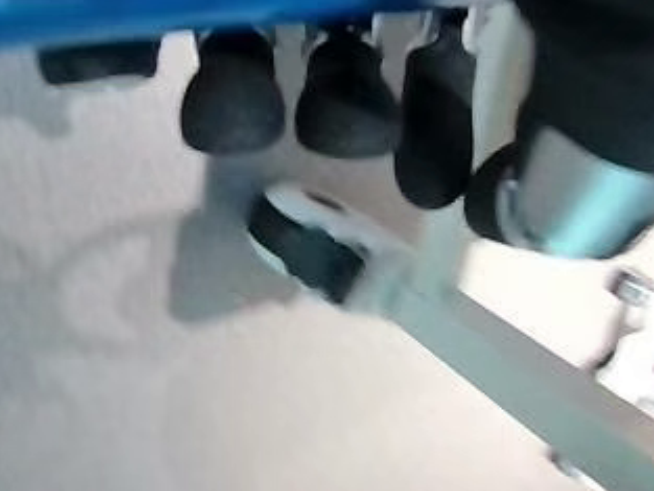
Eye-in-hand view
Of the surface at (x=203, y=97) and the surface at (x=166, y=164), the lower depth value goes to the surface at (x=203, y=97).
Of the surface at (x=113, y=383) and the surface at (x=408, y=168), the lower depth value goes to the surface at (x=408, y=168).
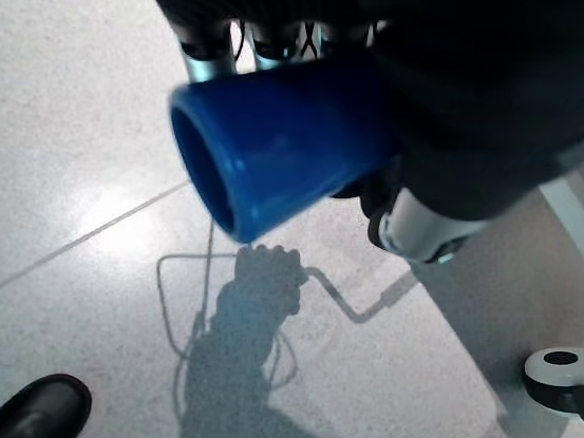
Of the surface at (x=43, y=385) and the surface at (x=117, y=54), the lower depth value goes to the surface at (x=43, y=385).
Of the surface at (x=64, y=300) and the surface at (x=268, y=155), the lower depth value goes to the surface at (x=268, y=155).
